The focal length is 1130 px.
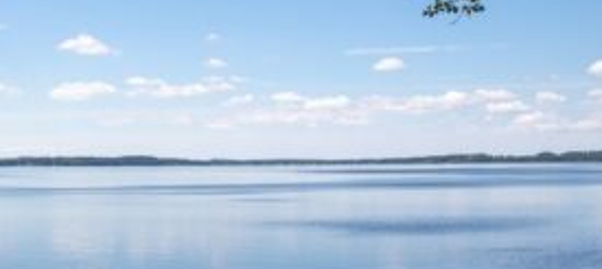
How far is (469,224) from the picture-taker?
77.5 metres

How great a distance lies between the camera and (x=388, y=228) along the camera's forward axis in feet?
237

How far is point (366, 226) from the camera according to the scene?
246ft

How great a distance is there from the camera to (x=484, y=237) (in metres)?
64.7

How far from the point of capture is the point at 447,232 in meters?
67.7
